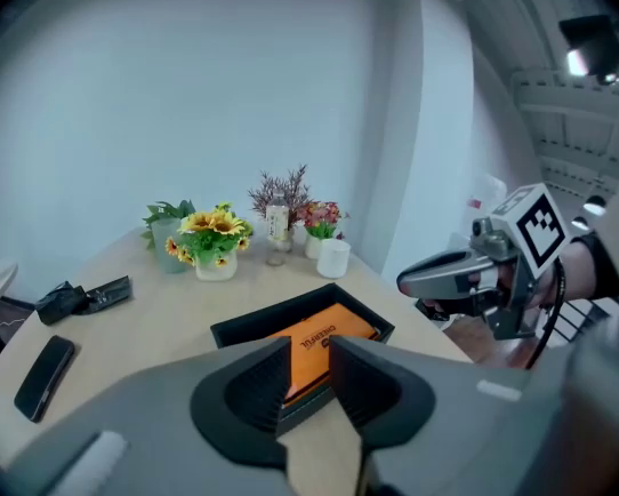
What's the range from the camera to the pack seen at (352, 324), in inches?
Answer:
8.8 inches
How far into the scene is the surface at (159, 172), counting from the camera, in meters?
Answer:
0.634 meters
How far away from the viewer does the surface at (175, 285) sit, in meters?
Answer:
0.356 meters
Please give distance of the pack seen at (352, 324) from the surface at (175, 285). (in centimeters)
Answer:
41.2 centimeters
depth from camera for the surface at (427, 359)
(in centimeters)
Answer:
6.2 centimeters
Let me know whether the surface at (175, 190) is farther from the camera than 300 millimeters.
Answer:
yes
